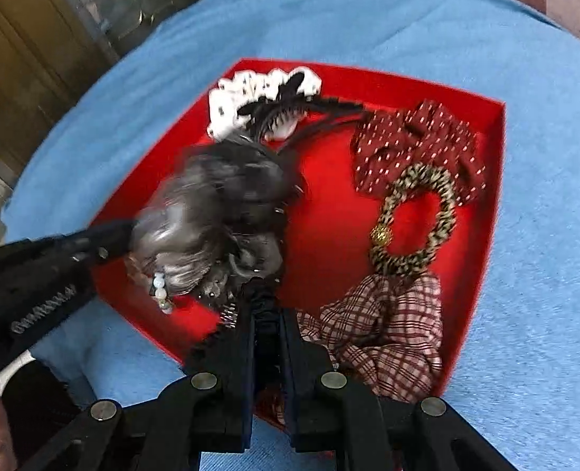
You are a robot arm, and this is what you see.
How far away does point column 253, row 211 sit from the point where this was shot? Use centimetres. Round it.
It's 13 centimetres away.
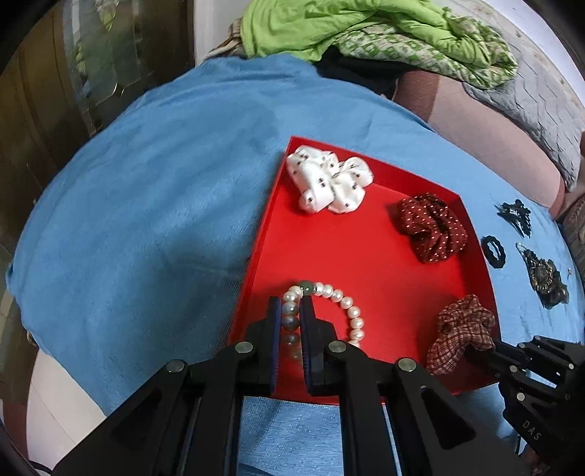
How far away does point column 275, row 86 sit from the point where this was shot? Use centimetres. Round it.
It's 38 centimetres away.
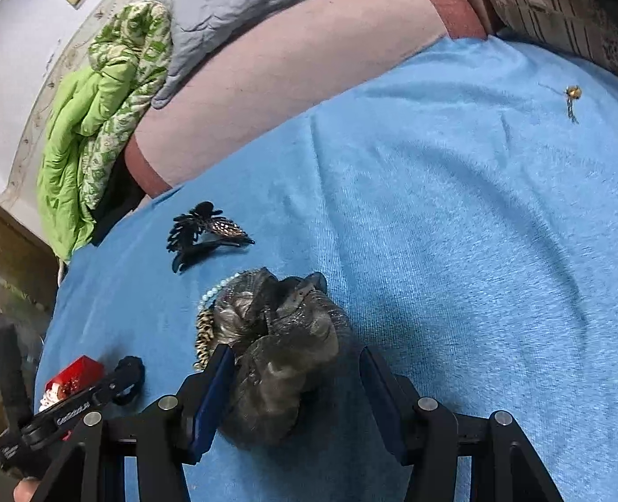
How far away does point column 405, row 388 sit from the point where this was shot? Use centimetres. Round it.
It's 8 centimetres away.
